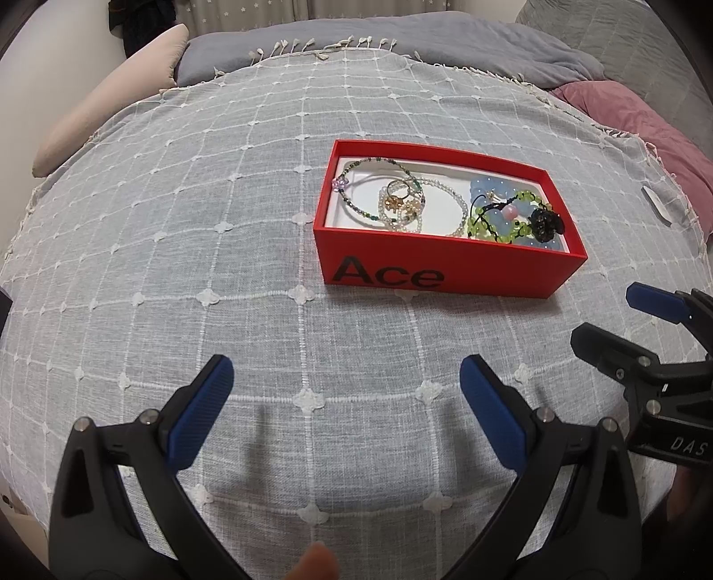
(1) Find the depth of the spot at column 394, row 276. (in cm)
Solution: Approx. 17.1 centimeters
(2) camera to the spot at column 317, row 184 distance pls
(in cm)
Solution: Approx. 24.1 centimeters
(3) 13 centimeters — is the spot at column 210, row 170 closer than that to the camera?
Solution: No
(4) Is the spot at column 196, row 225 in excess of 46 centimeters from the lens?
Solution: No
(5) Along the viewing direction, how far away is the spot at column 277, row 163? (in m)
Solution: Approx. 0.265 meters
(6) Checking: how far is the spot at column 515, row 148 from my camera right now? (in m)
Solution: Approx. 0.287 meters
